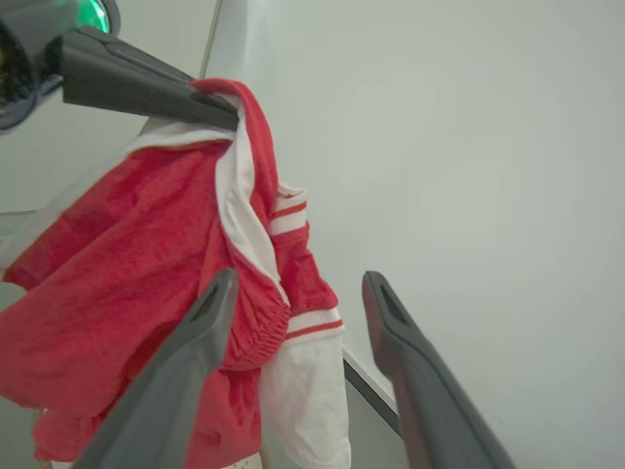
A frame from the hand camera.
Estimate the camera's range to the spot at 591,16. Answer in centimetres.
40.0
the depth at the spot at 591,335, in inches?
18.9
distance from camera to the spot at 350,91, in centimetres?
63.6
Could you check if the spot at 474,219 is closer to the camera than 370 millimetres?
No.
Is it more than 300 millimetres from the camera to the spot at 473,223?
Yes.
